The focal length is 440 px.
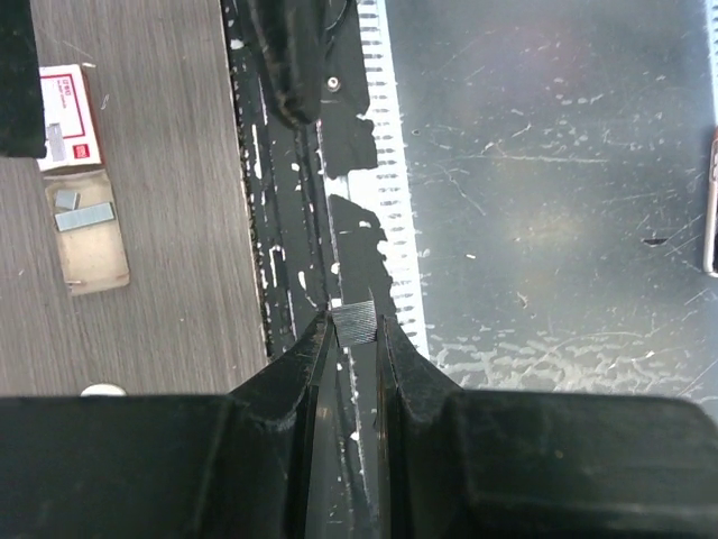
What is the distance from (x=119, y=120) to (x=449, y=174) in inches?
10.15

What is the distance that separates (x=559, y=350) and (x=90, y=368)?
0.386 m

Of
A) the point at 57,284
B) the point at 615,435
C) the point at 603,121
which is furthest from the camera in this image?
the point at 603,121

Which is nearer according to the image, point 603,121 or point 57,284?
point 57,284

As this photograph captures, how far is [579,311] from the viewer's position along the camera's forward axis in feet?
1.331

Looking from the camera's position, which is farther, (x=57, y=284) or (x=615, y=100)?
(x=615, y=100)

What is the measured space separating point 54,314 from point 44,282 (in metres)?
0.024

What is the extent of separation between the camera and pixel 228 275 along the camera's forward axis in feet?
1.099

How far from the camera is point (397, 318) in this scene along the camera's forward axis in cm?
36.4

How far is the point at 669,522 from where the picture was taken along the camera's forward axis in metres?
0.029

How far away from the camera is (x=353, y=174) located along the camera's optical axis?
0.355 meters

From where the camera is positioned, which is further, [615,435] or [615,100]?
[615,100]

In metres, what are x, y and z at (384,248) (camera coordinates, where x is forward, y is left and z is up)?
(0.361, -0.020, 0.019)

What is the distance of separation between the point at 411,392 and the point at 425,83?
0.342 metres

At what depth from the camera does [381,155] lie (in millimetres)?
360

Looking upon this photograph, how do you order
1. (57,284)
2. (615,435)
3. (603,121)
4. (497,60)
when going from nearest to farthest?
(615,435)
(57,284)
(497,60)
(603,121)

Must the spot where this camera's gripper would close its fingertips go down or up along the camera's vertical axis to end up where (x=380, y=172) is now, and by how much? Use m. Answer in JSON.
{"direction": "up", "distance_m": 0.098}

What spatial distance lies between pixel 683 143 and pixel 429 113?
27.2 cm

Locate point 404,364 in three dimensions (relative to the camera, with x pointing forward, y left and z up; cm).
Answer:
(9.7, -1.0, -2.0)

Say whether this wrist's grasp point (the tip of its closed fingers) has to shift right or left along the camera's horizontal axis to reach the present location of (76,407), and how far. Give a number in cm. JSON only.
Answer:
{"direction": "left", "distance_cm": 2.0}

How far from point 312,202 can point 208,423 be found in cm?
32.4

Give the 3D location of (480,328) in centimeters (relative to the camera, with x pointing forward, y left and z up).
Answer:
(38.2, -10.5, -4.9)

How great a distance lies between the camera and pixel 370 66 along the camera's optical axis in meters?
0.357

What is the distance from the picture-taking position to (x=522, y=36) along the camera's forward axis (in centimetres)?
38.9

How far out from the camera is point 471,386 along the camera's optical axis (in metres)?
0.380

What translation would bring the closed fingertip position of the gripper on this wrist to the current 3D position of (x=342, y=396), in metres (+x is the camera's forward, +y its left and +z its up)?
(0.206, 0.011, -0.084)

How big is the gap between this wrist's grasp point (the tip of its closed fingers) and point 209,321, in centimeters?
21.5
